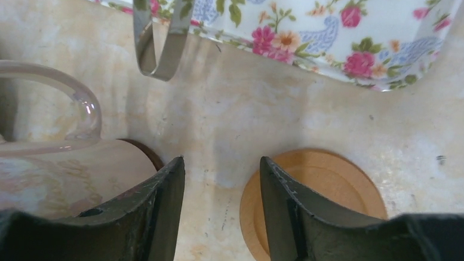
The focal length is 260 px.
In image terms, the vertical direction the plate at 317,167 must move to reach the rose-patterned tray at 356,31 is up.
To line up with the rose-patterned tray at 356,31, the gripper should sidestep right.
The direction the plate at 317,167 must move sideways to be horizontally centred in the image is left.
